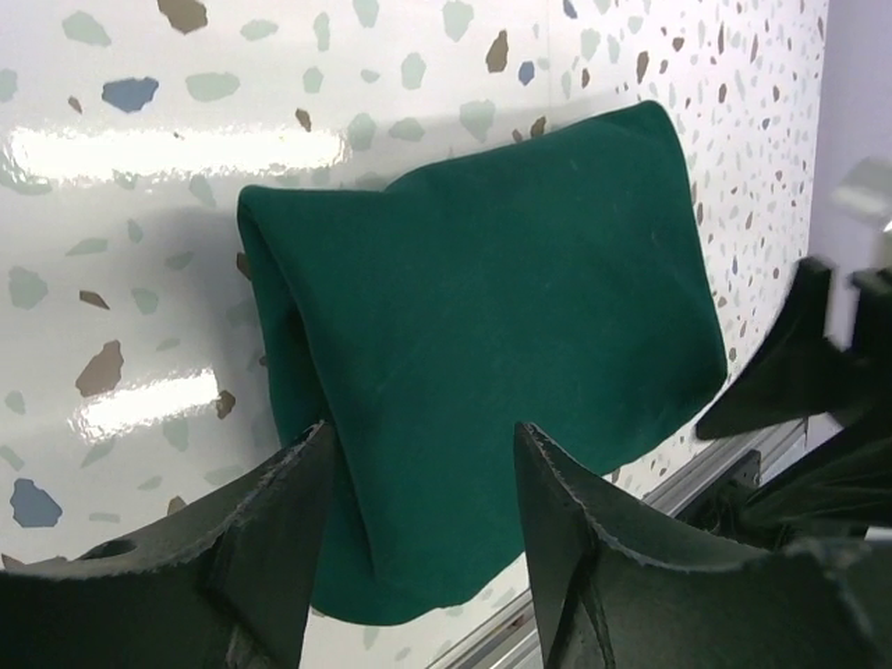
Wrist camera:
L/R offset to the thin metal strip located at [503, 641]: Right 4.4 centimetres
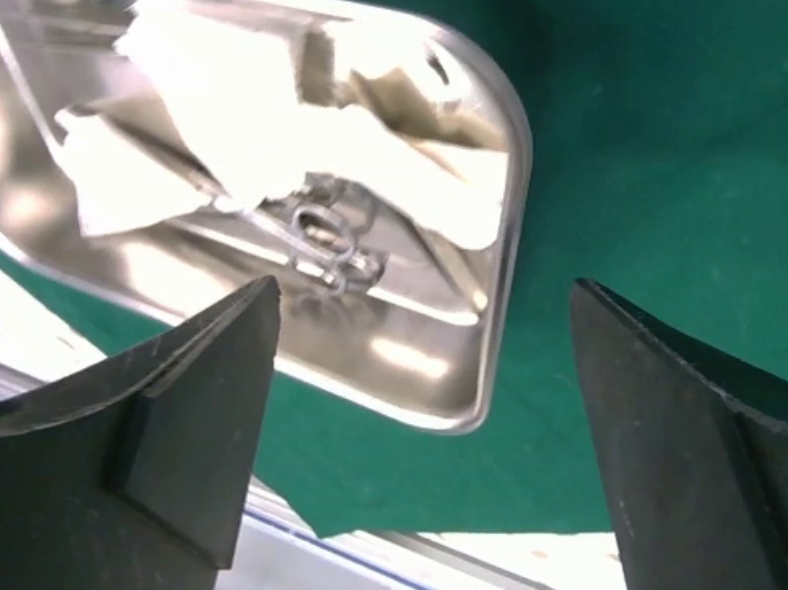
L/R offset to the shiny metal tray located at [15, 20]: Left 16.5 centimetres
